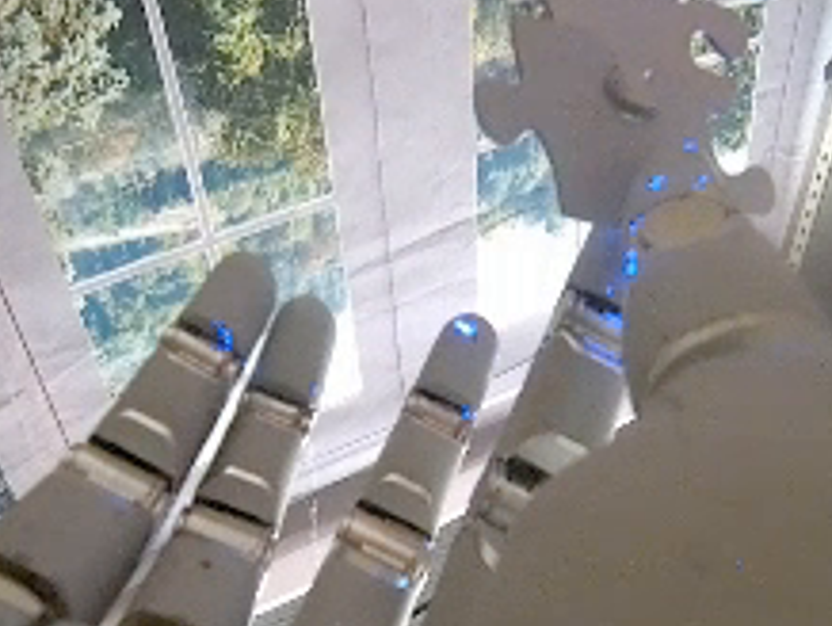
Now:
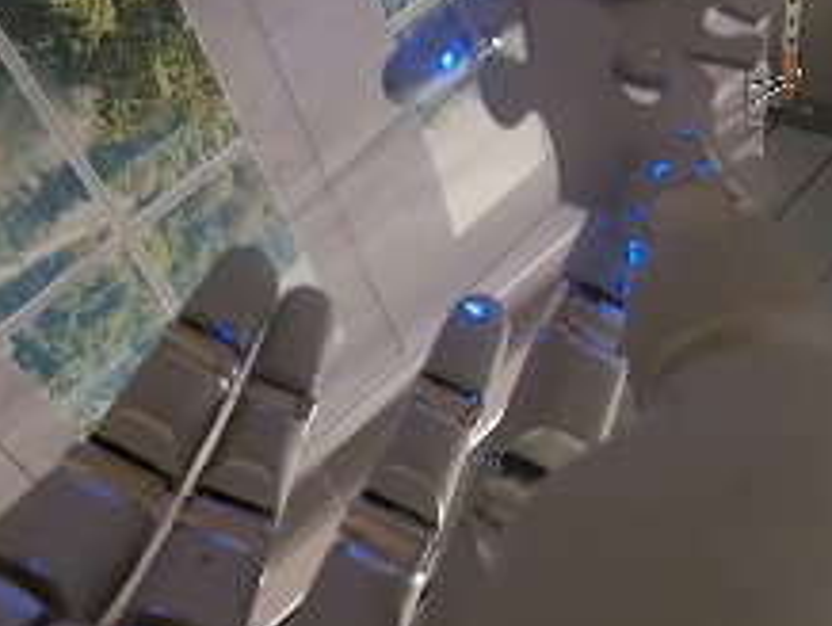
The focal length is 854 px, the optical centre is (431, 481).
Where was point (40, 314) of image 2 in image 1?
[115, 284]
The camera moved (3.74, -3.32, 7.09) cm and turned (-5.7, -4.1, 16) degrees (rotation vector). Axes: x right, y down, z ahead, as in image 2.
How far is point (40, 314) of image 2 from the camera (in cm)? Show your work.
Match in image 1: (115, 284)
Lens distortion: small, but non-square pixels can throw off triangulation
Depth ≈ 60.9 cm
